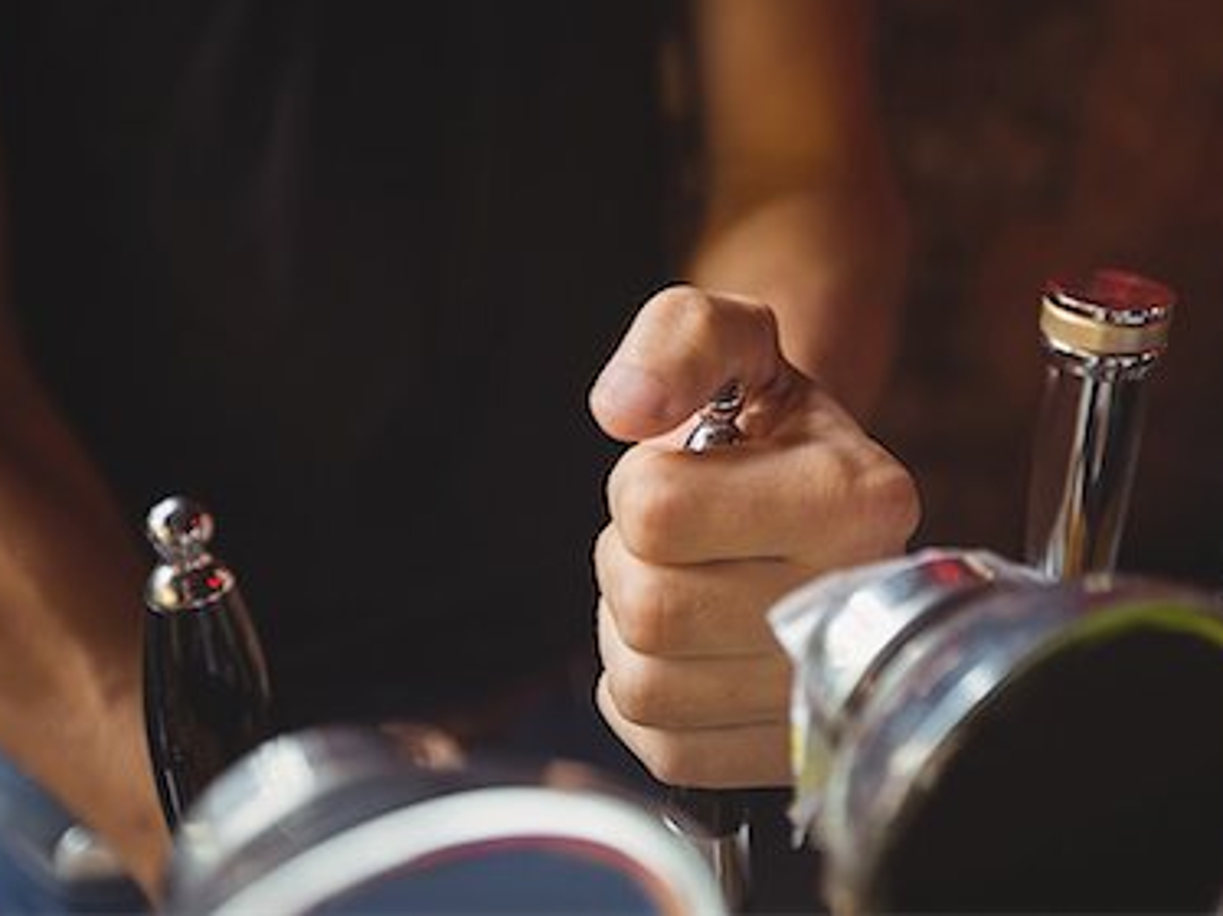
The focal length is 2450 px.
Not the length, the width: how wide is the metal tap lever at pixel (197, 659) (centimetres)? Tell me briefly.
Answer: roughly 3cm
